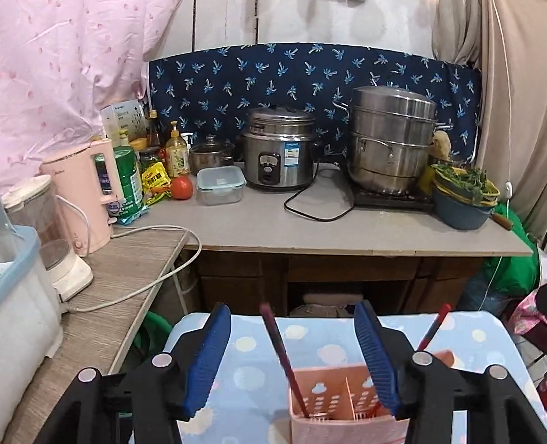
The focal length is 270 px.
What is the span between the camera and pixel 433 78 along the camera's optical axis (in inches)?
34.75

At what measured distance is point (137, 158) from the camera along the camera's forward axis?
2.817 feet

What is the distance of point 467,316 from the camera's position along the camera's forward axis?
1.428 ft

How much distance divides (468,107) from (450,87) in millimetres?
113

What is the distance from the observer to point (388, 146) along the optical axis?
2.296 feet

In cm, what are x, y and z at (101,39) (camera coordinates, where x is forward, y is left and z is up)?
(62.2, 58.8, 61.8)

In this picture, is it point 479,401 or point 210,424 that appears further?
point 210,424

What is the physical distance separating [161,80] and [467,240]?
4.223 ft

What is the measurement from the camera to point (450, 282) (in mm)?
798

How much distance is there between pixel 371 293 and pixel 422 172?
0.596 m

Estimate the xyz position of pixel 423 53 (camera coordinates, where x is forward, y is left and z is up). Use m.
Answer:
(0.934, -0.667, 0.788)

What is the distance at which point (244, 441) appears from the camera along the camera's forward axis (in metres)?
0.274

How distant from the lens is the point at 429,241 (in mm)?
642

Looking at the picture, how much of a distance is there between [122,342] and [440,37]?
1.498m

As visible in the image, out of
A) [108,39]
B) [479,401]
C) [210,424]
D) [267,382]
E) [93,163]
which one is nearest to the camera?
[479,401]

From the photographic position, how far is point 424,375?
61mm

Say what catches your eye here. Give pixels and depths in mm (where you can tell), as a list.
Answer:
- pink curtain (46, 49)
- steamer pot (392, 138): 694 mm
- counter (334, 231): 688 mm

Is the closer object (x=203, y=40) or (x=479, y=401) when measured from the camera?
(x=479, y=401)
